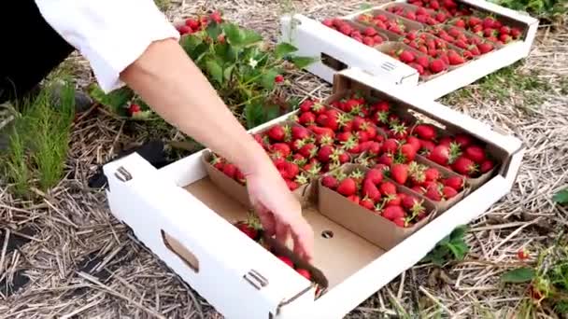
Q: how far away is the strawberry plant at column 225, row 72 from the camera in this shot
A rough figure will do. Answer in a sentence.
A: Its depth is about 178 centimetres.
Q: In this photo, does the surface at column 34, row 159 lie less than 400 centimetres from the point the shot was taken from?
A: Yes.
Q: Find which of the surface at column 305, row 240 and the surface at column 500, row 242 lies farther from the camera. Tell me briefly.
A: Looks like the surface at column 500, row 242.
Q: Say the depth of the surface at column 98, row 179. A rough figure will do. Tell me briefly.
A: About 168 centimetres.
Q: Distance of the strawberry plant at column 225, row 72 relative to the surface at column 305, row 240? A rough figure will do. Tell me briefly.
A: Estimated: 53 centimetres.
